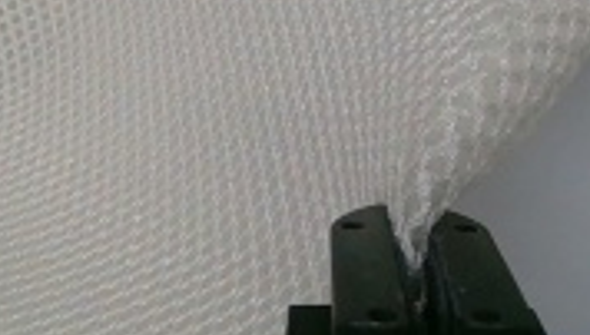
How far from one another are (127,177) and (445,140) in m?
0.089

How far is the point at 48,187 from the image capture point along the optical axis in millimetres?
180

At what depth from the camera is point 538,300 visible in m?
0.150

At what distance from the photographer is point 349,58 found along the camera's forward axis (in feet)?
0.523

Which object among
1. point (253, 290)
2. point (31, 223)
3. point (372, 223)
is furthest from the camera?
point (31, 223)

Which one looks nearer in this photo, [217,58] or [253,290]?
[253,290]

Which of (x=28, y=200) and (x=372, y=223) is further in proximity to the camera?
(x=28, y=200)

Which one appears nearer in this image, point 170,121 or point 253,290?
point 253,290

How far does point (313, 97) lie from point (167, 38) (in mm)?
46

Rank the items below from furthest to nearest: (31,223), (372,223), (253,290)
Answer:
(31,223) → (253,290) → (372,223)

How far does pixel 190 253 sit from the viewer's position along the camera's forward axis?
0.513ft

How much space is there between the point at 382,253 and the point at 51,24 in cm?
13.8

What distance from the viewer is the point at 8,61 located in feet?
0.654

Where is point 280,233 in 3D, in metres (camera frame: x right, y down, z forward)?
(-0.003, 0.014, 0.146)

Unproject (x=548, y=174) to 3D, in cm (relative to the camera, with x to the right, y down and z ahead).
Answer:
(6.0, 0.2, 16.7)

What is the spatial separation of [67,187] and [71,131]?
0.051ft

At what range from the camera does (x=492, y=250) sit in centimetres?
9.2

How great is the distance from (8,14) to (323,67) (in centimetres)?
9.4

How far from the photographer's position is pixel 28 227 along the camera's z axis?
0.573 feet

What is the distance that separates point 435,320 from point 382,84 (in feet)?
0.231

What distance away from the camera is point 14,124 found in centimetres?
19.1

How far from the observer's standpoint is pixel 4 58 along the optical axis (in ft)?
0.656

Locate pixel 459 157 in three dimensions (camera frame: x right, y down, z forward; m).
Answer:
(0.026, -0.001, 0.112)
